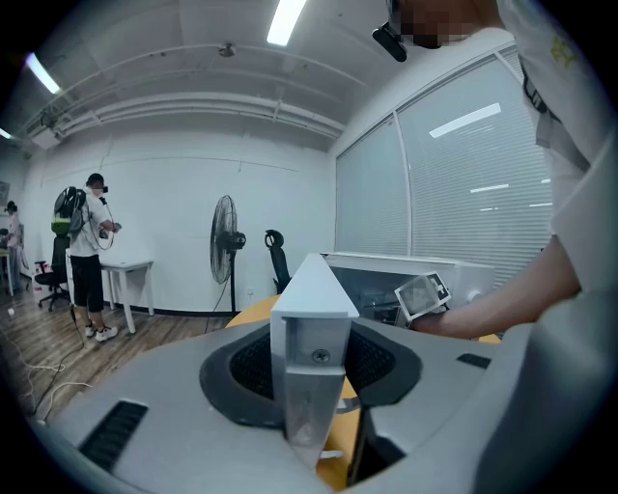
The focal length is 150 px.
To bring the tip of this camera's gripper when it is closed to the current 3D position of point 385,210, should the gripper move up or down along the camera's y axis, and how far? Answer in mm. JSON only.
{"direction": "up", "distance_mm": 379}

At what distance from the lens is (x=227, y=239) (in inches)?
46.67

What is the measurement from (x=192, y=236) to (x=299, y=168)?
1785 mm

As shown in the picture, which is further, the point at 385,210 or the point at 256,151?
the point at 256,151

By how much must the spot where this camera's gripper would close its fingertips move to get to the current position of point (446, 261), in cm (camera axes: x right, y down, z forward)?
(30.3, -1.7, 15.3)

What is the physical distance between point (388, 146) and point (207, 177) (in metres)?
2.180

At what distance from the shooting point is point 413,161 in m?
0.944

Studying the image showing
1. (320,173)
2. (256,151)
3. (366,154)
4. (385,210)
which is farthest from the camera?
(320,173)

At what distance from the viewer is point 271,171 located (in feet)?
6.356

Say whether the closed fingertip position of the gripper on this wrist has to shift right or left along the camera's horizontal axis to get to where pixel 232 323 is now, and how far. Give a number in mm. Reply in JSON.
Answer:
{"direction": "left", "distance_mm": 275}

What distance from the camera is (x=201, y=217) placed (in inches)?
62.12

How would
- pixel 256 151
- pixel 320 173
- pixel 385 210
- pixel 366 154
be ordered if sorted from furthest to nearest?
pixel 320 173
pixel 256 151
pixel 366 154
pixel 385 210

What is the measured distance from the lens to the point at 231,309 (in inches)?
65.51

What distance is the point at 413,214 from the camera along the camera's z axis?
98.3cm

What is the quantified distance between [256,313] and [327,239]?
1719 millimetres

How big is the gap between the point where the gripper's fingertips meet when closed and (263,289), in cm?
193.5

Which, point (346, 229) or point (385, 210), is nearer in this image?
point (385, 210)

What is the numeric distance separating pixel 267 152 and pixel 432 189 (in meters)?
2.098

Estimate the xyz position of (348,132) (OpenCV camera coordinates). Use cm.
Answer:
(53.5, -162.1, 174.6)

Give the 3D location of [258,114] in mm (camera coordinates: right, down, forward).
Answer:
(-697, -1761, 1496)

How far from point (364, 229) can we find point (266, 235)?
99.4 centimetres

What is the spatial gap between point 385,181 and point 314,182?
1196 mm

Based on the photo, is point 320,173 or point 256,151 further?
point 320,173

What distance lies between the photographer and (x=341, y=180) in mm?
1916

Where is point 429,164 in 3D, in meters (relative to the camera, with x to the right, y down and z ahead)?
(0.886, -0.611, 0.830)

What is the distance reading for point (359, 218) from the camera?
1577mm

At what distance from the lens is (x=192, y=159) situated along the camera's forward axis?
1.507 meters
